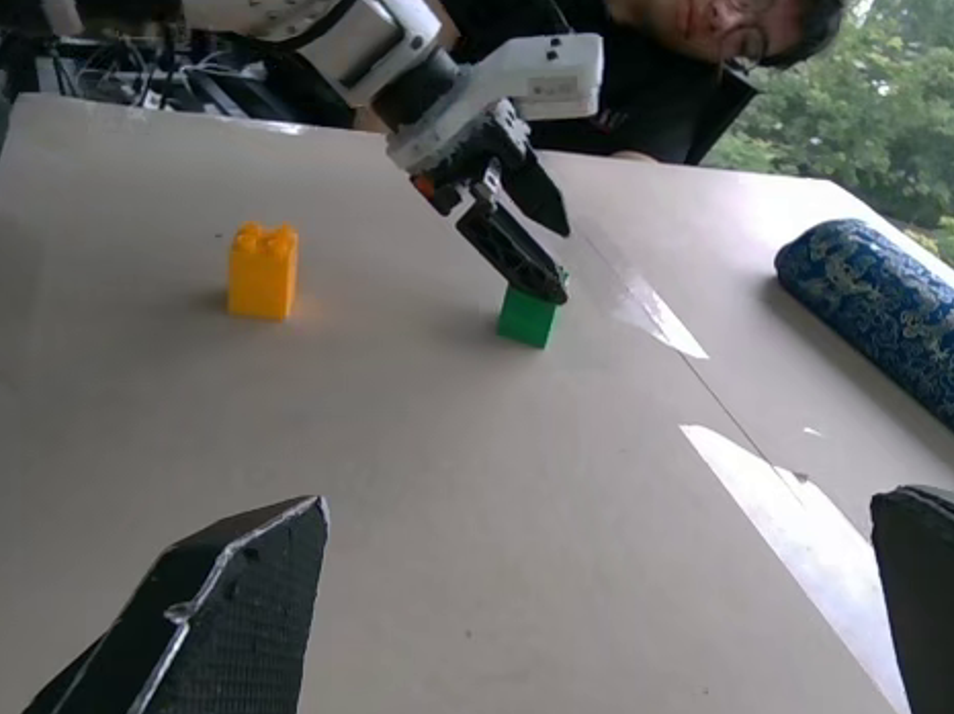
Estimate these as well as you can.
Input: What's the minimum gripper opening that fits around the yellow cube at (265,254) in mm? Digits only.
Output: 33
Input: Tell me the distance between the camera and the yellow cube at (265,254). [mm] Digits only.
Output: 420
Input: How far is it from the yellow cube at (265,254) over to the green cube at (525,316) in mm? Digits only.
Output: 145
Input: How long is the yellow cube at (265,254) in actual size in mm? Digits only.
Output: 47
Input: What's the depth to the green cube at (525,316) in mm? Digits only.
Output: 465
